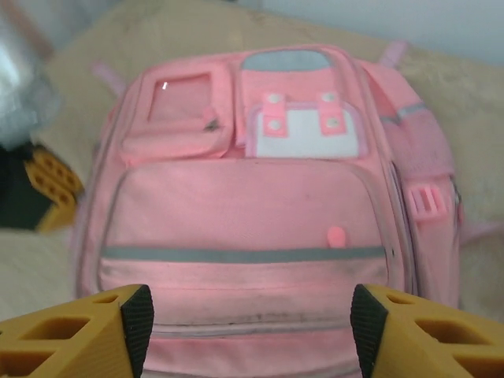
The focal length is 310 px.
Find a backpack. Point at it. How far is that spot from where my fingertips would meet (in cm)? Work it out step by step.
Where the fingertips would meet: pixel (256, 305), depth: about 9.4 cm
Backpack: pixel (264, 181), depth: about 29.1 cm
Forward = object depth - fingertip depth = 29.1 - 9.4 = 19.7 cm
Right of the fingertips: about 1.0 cm
Down from the fingertips: about -4.2 cm
Total distance = sqrt(forward^2 + right^2 + down^2) = sqrt(19.7^2 + 1.0^2 + (-4.2)^2) = 20.2 cm
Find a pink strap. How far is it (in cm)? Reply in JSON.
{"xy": [100, 70], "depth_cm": 53.5}
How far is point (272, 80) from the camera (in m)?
0.355
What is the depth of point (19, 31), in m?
0.569
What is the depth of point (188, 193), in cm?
28.9
